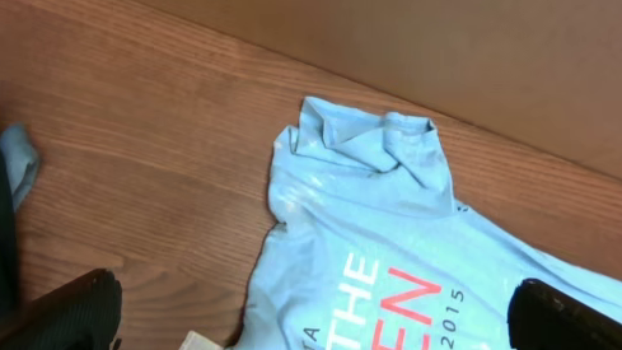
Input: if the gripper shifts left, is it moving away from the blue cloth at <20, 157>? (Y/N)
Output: N
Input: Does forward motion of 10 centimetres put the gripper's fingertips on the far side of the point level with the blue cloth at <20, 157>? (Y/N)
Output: N
